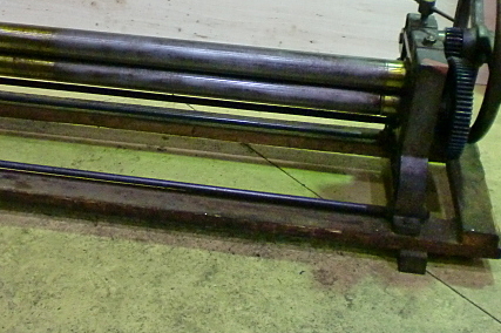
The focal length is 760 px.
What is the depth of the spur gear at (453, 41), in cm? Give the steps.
Endpoints: (453, 26), (454, 57)
Real size ≈ 6.4 cm
Apparent size = sqrt((454 - 453)^2 + (57 - 26)^2) = 31 px
Depth = focal length * real size / apparent size = 760 * 6.4 / 31 = 156.9 cm
